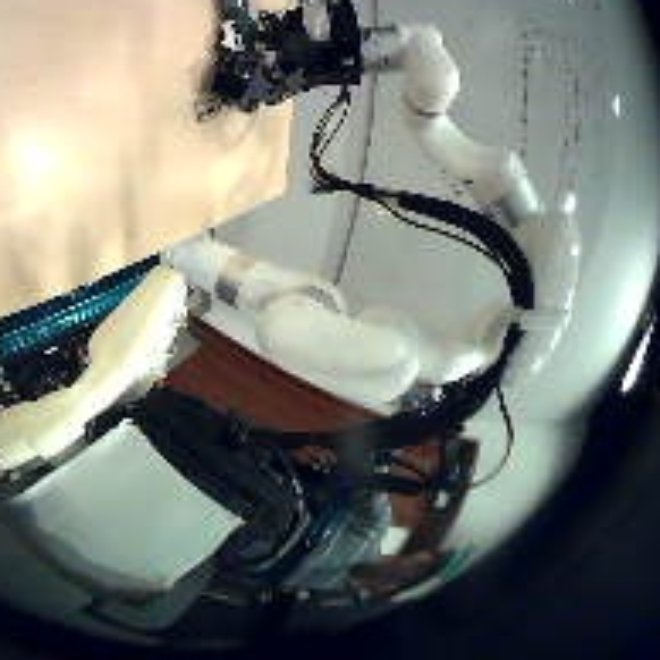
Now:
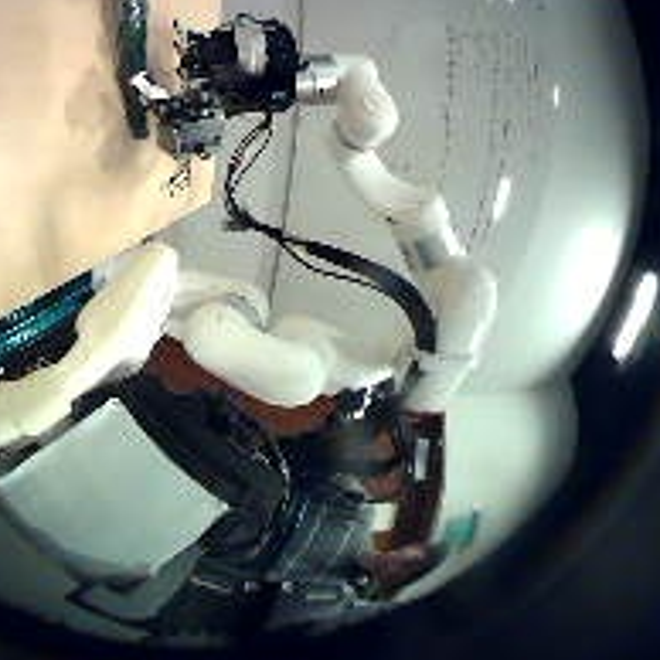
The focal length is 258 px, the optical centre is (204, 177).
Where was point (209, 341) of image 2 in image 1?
[284, 339]
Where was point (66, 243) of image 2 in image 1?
[133, 222]
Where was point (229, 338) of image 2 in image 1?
[308, 337]
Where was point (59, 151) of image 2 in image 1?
[131, 124]
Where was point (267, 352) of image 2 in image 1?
[349, 355]
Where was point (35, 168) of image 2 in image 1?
[105, 140]
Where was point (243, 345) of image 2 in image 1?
[323, 346]
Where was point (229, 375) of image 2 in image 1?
[302, 379]
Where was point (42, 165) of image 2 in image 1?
[113, 137]
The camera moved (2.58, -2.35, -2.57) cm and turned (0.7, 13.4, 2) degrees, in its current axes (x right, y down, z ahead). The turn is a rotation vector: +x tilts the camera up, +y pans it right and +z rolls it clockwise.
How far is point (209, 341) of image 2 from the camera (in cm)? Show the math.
Same point in image 1: (284, 339)
Lens distortion: too large to triangulate
Estimated depth ≈ 25.5 cm
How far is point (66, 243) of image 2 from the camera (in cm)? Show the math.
Same point in image 1: (133, 222)
Lens distortion: too large to triangulate
Estimated depth ≈ 32.7 cm
